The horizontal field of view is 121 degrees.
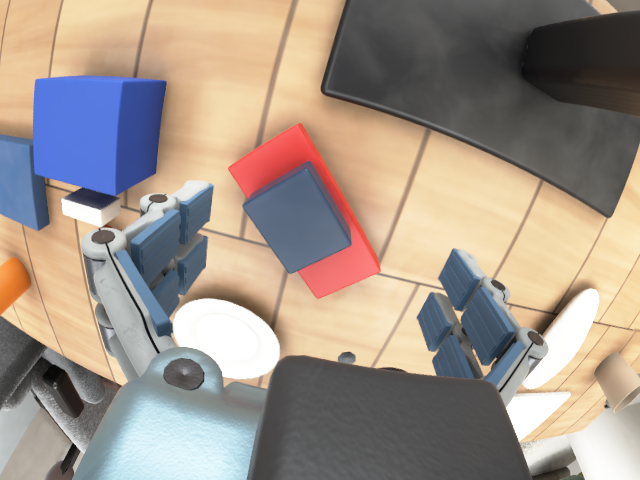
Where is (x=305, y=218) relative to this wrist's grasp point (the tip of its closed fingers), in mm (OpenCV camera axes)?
(-12, -23, 43)

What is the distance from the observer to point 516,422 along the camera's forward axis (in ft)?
1.258

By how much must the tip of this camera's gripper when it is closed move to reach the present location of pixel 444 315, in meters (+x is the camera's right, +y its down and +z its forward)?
(0.059, 0.028, -0.011)

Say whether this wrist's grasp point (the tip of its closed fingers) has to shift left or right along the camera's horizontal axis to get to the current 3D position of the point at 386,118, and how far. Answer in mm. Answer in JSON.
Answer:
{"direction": "right", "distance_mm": 45}

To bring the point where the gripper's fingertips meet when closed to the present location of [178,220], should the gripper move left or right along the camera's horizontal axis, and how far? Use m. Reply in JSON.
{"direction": "left", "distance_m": 0.055}

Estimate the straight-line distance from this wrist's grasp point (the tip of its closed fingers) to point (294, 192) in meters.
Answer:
0.055

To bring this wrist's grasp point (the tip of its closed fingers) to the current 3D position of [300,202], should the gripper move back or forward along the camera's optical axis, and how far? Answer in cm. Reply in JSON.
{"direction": "forward", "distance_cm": 3.8}

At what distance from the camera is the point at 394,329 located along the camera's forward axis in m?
0.294

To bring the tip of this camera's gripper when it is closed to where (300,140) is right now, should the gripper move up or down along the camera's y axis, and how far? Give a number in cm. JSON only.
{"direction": "up", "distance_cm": 7.5}

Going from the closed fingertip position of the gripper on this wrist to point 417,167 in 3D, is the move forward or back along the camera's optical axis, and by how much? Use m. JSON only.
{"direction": "forward", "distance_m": 0.071}

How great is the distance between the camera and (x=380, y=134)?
21.1cm

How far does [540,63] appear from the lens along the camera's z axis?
140mm

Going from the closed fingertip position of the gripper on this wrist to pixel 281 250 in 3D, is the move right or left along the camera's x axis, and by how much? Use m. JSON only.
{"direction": "left", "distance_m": 0.029}

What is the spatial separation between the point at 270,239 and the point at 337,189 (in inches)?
2.35

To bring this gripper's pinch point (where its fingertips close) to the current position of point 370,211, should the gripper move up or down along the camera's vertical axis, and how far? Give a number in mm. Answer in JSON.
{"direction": "up", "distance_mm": 32}

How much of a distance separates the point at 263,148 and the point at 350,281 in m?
0.123

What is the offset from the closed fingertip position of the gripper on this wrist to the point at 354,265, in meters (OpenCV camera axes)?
(0.024, 0.011, 0.087)

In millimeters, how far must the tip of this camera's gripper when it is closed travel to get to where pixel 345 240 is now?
51

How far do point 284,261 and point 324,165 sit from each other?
0.240 feet

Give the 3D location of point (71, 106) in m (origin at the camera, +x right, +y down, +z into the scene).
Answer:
(-0.173, -0.093, 0.147)
